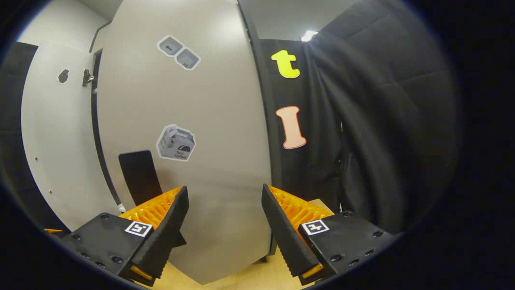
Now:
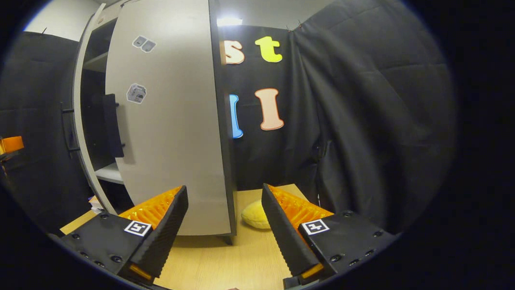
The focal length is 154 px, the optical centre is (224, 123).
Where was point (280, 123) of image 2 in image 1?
[303, 141]
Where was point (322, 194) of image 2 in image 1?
[344, 205]
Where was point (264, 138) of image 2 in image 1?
[287, 156]
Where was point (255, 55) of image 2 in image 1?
[272, 71]
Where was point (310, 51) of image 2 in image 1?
[326, 64]
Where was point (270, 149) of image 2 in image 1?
[294, 166]
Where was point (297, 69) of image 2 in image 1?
[316, 83]
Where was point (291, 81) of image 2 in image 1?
[311, 97]
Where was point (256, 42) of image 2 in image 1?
[273, 57]
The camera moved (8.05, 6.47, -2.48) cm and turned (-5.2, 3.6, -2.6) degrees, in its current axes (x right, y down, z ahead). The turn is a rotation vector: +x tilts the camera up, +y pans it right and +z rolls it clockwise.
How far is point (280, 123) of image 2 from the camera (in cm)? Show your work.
Same point in image 1: (303, 141)
Lens distortion: too large to triangulate
Estimated depth: about 98.5 cm
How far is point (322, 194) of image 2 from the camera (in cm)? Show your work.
Same point in image 1: (344, 205)
Lens distortion: too large to triangulate
Estimated depth: about 75.6 cm
